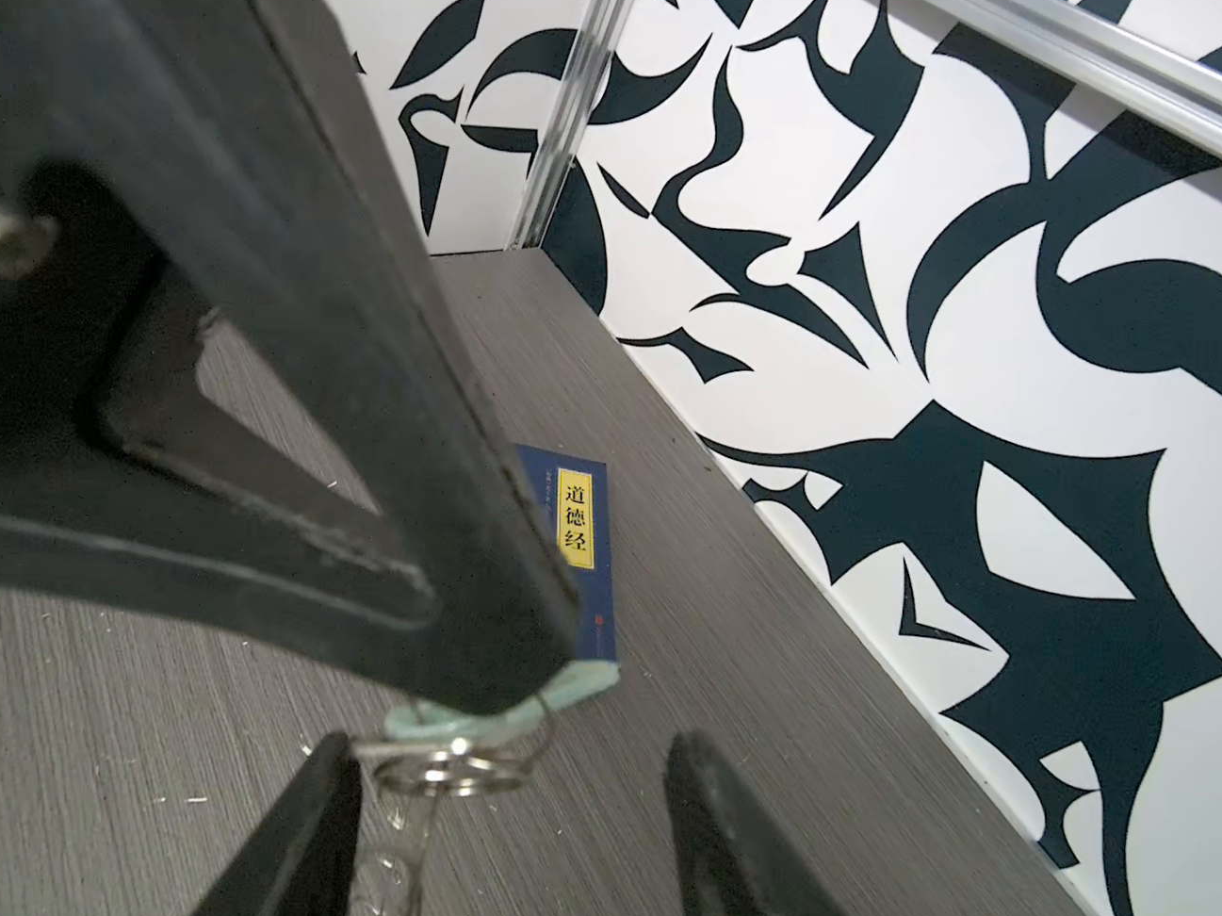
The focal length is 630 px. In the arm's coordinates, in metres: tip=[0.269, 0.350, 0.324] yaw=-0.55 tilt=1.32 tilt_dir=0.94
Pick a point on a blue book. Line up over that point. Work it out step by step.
Blue book: pixel (576, 514)
Where the gripper would land: below the picture
Error right in the picture ~ 0.142 m
Error up in the picture ~ 0.295 m
Picture right, in the arm's axes = (cos(yaw), sin(yaw)) = (cos(-0.55), sin(-0.55)) = (0.853, -0.523)
Picture up, in the arm's axes = (-sin(yaw), cos(yaw)) = (0.523, 0.853)
Move = error right * picture right + error up * picture up = 0.142 * (0.853, -0.523) + 0.295 * (0.523, 0.853) = (0.275, 0.177) m
Target = tip + move = (0.269, 0.350) + (0.275, 0.177) = (0.544, 0.527) m
Distance to move = sqrt(0.275**2 + 0.177**2) = 0.327 m
Lined up before the move (within 0.02 m)? 0.327 >= 0.02, so no
